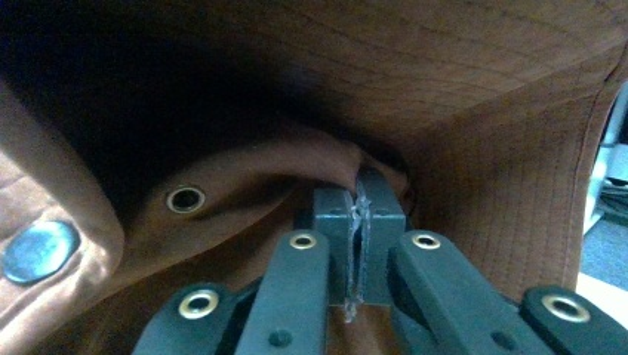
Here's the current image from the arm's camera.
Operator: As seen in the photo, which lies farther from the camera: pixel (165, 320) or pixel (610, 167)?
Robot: pixel (610, 167)
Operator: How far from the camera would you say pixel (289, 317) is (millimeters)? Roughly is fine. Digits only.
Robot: 55
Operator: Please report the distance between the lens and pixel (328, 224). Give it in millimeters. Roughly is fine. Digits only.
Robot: 87
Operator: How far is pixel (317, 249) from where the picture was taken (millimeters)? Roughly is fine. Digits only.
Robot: 75
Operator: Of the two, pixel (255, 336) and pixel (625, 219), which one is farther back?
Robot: pixel (625, 219)
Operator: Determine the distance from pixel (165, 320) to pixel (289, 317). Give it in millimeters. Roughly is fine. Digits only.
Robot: 22
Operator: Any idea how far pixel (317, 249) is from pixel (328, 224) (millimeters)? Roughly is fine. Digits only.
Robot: 13
